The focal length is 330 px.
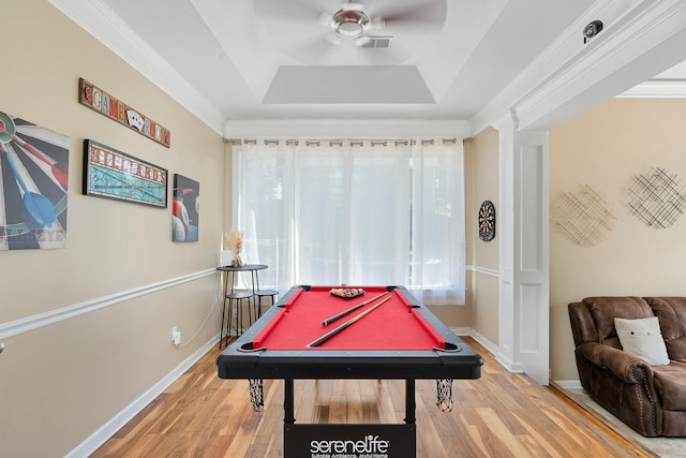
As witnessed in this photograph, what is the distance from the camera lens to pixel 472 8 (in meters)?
2.23

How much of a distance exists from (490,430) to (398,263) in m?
2.14

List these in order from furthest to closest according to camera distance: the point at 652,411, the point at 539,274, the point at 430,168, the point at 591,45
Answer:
the point at 430,168, the point at 539,274, the point at 652,411, the point at 591,45

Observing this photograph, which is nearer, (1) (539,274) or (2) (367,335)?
(2) (367,335)

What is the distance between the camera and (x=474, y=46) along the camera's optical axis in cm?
251

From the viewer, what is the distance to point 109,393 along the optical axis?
214 cm

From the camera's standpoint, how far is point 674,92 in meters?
3.38

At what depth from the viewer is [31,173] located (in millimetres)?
1592

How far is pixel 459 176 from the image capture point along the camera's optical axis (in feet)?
13.6

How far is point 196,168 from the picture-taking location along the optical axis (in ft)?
11.4

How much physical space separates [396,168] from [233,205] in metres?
2.10

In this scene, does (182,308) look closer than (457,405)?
No

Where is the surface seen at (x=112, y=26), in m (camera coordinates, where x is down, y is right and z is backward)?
(-1.29, -1.47, -2.11)

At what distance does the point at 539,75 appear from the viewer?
2686 millimetres

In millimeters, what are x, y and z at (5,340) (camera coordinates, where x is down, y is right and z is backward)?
(496, -1499, -1474)

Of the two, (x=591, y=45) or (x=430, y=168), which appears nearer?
(x=591, y=45)

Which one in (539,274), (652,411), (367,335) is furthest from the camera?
(539,274)

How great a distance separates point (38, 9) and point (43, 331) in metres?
1.60

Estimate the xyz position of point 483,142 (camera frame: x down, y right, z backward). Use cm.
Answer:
(-103, 167, -392)

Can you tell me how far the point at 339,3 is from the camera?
2.36 meters

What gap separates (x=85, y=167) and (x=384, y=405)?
255cm

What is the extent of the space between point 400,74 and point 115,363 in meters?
3.46

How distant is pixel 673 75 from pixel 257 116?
4.35 m
